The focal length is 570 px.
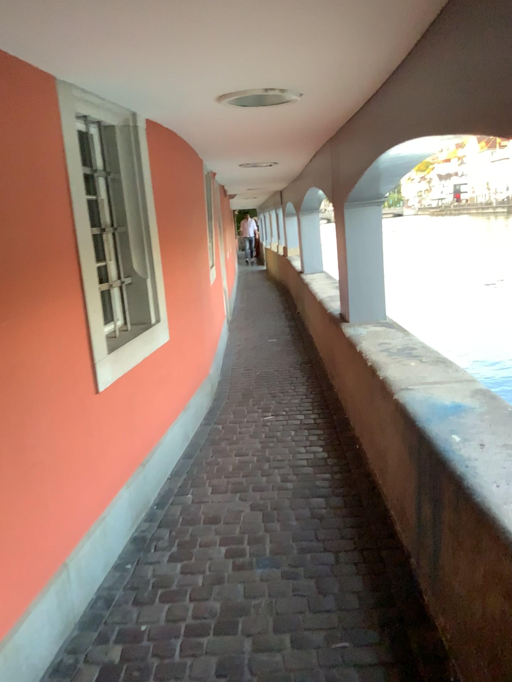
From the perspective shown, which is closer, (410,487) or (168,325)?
(410,487)

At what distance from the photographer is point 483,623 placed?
4.76ft

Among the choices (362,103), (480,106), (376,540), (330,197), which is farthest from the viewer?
(330,197)

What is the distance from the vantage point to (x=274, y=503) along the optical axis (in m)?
2.84

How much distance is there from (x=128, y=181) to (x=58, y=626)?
2099mm

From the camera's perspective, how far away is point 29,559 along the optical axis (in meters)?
1.83

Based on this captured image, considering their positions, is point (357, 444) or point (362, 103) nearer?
point (362, 103)

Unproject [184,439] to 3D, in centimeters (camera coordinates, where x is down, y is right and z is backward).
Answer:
(68, -46, -365)

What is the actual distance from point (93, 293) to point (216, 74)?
3.36ft

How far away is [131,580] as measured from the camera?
90.5 inches

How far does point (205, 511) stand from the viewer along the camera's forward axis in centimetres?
281

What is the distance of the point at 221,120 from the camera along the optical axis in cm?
313

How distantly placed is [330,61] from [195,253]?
226 centimetres

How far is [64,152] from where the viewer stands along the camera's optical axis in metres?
2.17

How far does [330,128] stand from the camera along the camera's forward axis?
346 centimetres

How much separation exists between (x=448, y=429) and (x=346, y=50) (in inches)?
53.4

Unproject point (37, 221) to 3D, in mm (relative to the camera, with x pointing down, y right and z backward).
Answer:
(-390, -755, -1970)

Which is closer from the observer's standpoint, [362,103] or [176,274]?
[362,103]

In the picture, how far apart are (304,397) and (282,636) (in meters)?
2.59

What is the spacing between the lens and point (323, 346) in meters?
4.38

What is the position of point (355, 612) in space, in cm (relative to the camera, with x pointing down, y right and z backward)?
(100, 36, -203)

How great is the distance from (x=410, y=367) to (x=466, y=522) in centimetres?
127

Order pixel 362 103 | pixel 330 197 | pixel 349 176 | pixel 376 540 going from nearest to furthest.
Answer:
pixel 376 540
pixel 362 103
pixel 349 176
pixel 330 197
